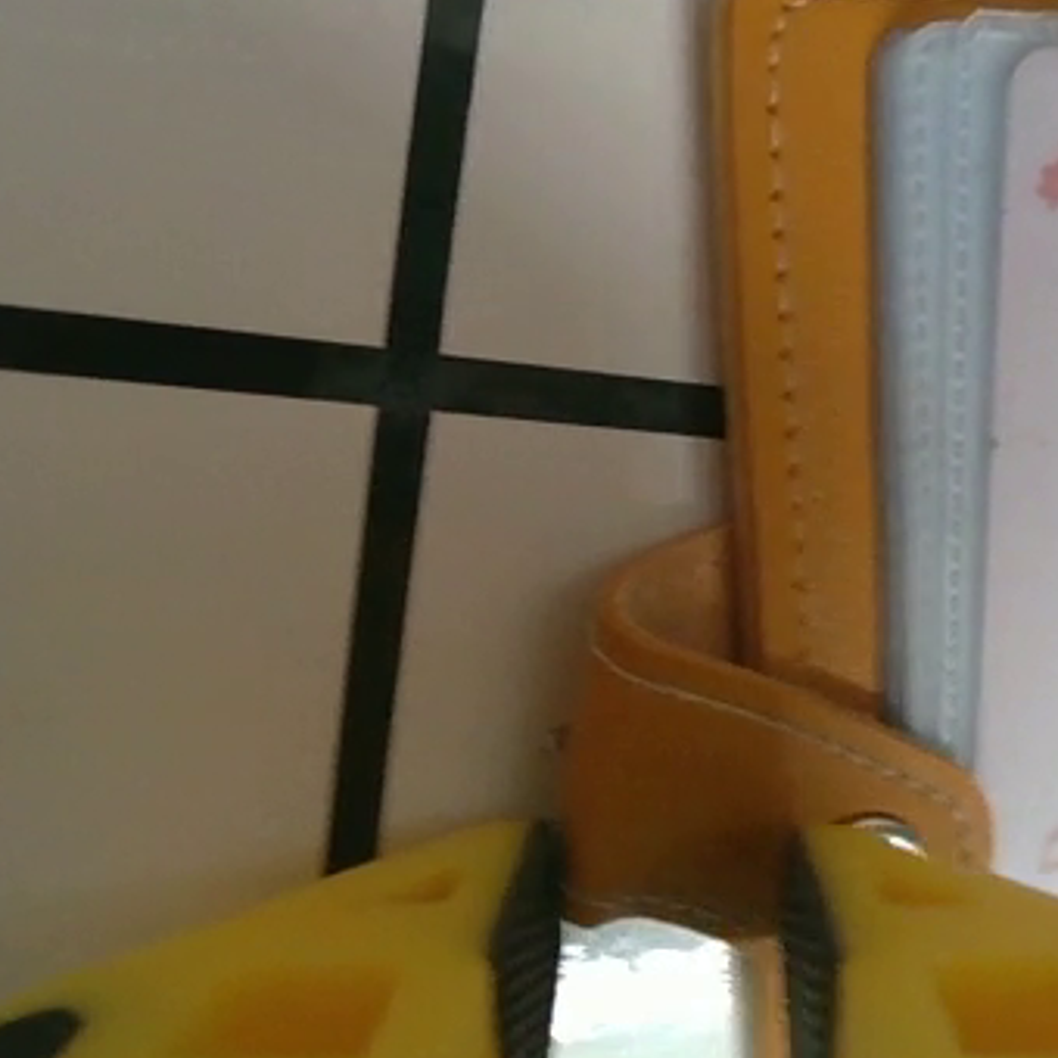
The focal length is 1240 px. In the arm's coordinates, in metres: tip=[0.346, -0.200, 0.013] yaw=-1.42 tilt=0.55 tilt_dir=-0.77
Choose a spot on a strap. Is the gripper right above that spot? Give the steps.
Strap: at (701, 723)
Spot straight below the gripper: (664, 880)
Gap right in the picture ≈ 0.002 m
Gap up in the picture ≈ 0.013 m
Picture right, in the arm's axes = (cos(yaw), sin(yaw)) = (cos(-1.42), sin(-1.42)) = (0.150, -0.989)
Picture up, in the arm's axes = (-sin(yaw), cos(yaw)) = (0.989, 0.150)
Move = gap right × picture right + gap up × picture up = 0.002 × (0.150, -0.989) + 0.013 × (0.989, 0.150) = (0.013, 0.000) m
Target = tip + move = (0.346, -0.200) + (0.013, 0.000) = (0.359, -0.200) m
Distance to move = √(0.013² + 0.000²) = 0.013 m
Lined up (within 0.02 m)? 0.013 < 0.02, so yes
